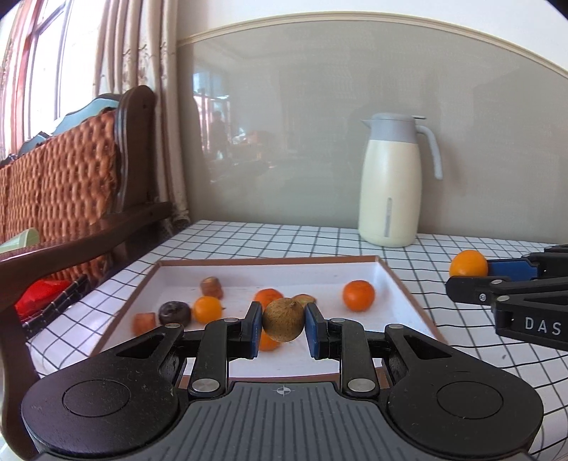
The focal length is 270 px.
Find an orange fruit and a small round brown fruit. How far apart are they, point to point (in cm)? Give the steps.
Orange fruit: at (358, 293), depth ≈ 31.4 cm
Small round brown fruit: at (283, 317), depth ≈ 13.3 cm
Difference across the image ≈ 9.3 cm
Depth difference = 31.4 - 13.3 = 18.1 cm
Total distance = √(difference across the image² + depth difference²) = √(9.3² + 18.1²) = 20.3 cm
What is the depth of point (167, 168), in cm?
67.6
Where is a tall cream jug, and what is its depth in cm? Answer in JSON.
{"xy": [391, 181], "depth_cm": 47.1}
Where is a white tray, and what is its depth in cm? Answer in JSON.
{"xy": [320, 277], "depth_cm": 38.4}
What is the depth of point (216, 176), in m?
0.70
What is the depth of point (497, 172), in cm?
50.7
